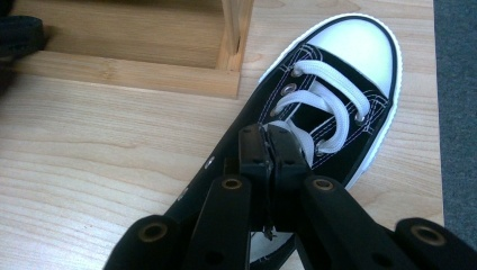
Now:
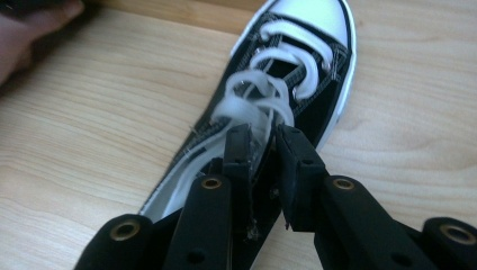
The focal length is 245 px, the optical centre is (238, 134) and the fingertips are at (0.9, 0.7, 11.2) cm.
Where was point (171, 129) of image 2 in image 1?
[101, 213]
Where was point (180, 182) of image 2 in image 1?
out of view
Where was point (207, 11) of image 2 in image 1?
[130, 70]
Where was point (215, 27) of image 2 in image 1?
[142, 86]
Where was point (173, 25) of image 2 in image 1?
[98, 87]
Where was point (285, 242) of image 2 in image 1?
out of view
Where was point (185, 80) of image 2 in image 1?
[113, 152]
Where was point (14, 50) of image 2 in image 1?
out of view
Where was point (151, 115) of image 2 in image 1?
[78, 198]
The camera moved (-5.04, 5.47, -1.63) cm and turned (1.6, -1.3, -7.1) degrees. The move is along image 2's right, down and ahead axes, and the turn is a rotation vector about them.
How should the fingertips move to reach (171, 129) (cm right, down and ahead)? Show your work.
Match in image 1: (101, 213)
Lens distortion: small
Corrected for the turn = (101, 213) rotated by (-1.6, 1.3, 7.1) degrees = (98, 202)
Parallax in x = 98 - 171 = -73 px
Pixels from centre = 98 - 238 = -140 px
Depth = (focal length * move right - pixels from centre * move ahead) / parallax = (245 * (-5.04) - (-140) * (-1.63)) / (-73) = (-1234.8 - 228.2) / (-73) = -1463 / (-73) = 20.0 cm
Right of the camera = (x - centre x) * depth / focal length = (171 - 238) * 20.0 / 245 = -5.5 cm
Down from the camera = (y - centre y) * depth / focal length = (129 - 134) * 20.0 / 245 = -0.4 cm
Offset = (right, down, depth) - fingertips = (-5.5, -0.4, 20.0) - (0.9, 0.7, 11.2) = (-6.4, -1.1, 8.8) cm
Is that point where the fingertips would close? no
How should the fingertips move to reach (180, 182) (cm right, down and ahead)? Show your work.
Match in image 1: out of view, so can't triangulate
Estimated depth: about 11.1 cm
Right of the camera = (x - centre x) * depth / focal length = (180 - 238) * 11.1 / 245 = -2.6 cm
Down from the camera = (y - centre y) * depth / focal length = (182 - 134) * 11.1 / 245 = 2.2 cm
Offset = (right, down, depth) - fingertips = (-2.6, 2.2, 11.1) - (0.9, 0.7, 11.2) = (-3.5, 1.5, -0.1) cm
Is that point where the fingertips would close? maybe
